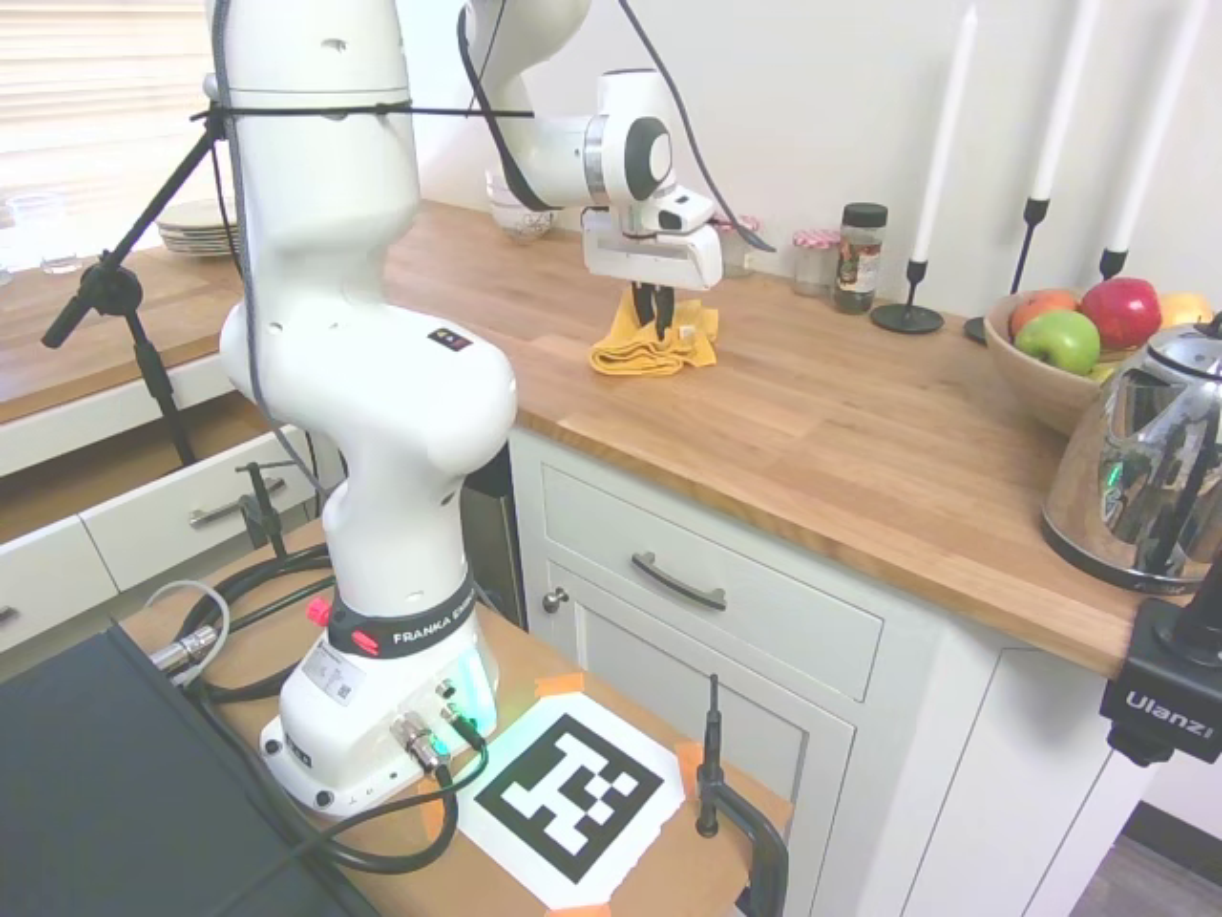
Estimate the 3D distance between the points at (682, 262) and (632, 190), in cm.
15.2
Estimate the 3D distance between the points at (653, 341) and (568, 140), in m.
0.319
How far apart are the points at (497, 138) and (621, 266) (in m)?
0.260
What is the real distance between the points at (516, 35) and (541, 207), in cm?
24.7
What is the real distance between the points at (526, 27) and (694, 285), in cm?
39.5
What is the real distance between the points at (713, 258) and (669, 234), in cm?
6.3
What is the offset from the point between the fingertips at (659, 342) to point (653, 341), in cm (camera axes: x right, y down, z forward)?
-0.8, -0.2, -0.7
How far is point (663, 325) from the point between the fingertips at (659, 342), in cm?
3.6
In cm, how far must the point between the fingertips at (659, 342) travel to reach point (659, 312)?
5.8
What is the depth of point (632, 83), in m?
0.820
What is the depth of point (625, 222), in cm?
91.8
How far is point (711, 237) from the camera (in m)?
0.912
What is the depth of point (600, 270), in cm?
101.9
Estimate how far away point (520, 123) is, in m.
0.774
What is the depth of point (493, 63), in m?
0.671
